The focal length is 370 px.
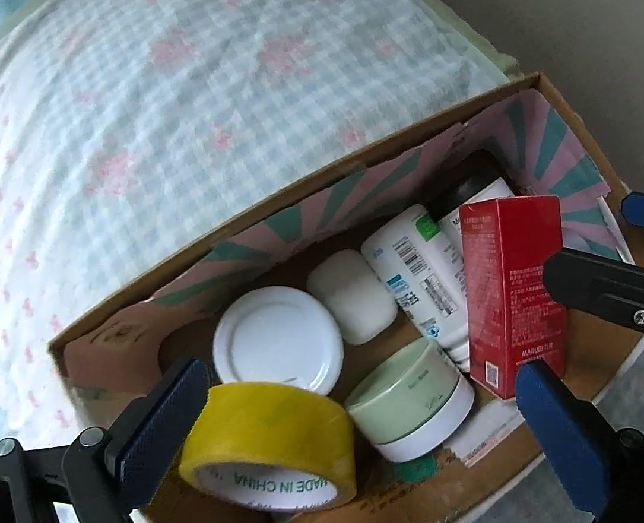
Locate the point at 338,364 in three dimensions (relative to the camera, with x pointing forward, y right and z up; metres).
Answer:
(0.186, 0.008, -0.054)

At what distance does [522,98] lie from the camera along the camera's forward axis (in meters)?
0.182

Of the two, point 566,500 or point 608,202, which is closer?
point 608,202

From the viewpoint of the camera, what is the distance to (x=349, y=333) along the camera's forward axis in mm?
224

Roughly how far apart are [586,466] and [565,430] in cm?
1.3

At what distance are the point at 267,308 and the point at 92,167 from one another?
0.670 feet

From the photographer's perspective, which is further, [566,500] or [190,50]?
[190,50]

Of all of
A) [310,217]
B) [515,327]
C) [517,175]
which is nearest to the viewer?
[515,327]

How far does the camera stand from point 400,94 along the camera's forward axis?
0.264 meters

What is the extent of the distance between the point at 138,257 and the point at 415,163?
200mm

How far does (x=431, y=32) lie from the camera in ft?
0.903

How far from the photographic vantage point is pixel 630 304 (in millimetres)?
72

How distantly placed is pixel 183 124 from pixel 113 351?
6.96 inches

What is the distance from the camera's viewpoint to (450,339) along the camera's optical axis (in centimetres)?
19.7

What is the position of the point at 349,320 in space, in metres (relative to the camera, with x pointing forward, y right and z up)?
(0.223, 0.017, -0.037)

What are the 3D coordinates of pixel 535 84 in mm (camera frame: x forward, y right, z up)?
(171, 124, 106)

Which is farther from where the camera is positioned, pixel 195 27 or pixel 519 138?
pixel 195 27

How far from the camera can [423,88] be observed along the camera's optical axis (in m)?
0.266

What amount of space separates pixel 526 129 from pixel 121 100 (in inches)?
12.69

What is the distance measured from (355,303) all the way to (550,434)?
0.504ft

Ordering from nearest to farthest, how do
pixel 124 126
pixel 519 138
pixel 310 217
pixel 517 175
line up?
pixel 310 217 < pixel 519 138 < pixel 517 175 < pixel 124 126

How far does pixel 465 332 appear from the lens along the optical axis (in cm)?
19.5

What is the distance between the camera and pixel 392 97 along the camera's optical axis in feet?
0.866
